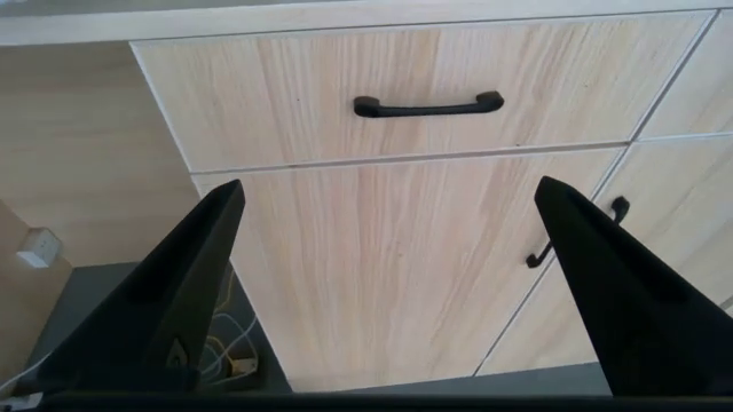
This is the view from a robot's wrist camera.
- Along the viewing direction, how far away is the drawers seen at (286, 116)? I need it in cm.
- Approx. 33.1 cm
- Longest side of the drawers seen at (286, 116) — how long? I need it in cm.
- Approx. 46.4 cm
